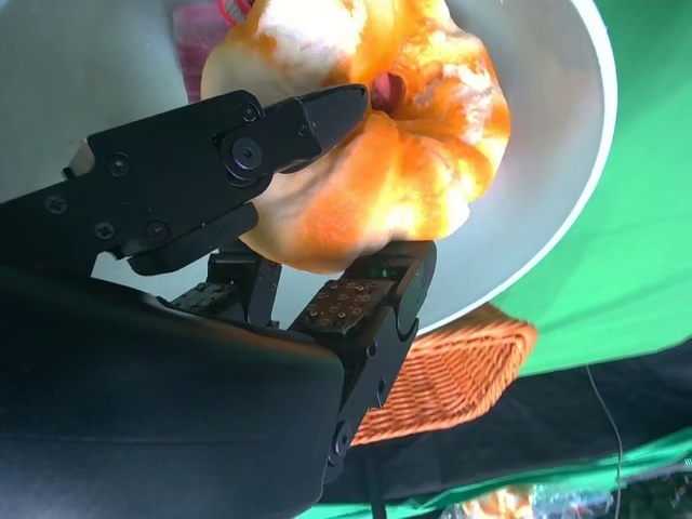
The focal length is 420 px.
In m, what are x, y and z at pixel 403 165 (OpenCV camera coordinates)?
(0.015, -0.027, 0.122)

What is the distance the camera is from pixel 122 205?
0.07 meters

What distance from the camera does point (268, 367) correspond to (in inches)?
2.46

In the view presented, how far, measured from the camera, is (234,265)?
126mm

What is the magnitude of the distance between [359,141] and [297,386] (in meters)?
0.07

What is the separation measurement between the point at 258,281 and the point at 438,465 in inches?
30.87

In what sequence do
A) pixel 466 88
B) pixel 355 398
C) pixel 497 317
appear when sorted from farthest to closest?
pixel 497 317
pixel 466 88
pixel 355 398

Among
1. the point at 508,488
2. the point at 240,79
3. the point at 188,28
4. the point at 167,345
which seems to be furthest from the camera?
the point at 508,488

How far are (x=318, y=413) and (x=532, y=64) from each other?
0.447 feet

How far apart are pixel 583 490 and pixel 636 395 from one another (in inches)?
8.63

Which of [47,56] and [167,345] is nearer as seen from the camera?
[167,345]

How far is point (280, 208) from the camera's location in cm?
11.0

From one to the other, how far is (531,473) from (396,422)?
1.824 ft

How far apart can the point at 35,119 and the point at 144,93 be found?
0.05m

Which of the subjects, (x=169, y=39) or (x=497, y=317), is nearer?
(x=169, y=39)

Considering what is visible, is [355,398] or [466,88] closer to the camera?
[355,398]

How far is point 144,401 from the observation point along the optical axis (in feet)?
0.16

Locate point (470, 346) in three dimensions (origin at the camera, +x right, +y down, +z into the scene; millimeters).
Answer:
(74, 55, 261)

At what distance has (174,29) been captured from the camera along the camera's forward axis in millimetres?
164

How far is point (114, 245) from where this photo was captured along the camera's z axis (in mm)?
68

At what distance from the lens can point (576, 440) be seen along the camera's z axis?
80.7cm

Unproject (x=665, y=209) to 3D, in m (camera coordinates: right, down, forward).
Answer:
(0.245, -0.039, 0.325)

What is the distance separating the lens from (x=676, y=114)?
250 millimetres
